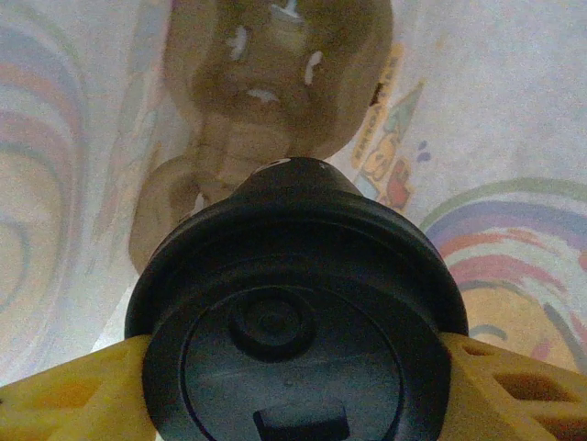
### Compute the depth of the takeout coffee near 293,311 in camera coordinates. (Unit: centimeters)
Roughly 7.4 centimeters.

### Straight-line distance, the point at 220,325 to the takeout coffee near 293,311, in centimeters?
Roughly 1.6 centimeters.

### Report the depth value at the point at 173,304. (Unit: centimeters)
Roughly 7.4 centimeters.

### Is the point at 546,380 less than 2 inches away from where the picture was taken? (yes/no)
No.

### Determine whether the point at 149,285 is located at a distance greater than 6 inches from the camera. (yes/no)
No.

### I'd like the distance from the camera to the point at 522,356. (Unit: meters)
Roughly 0.076 meters.

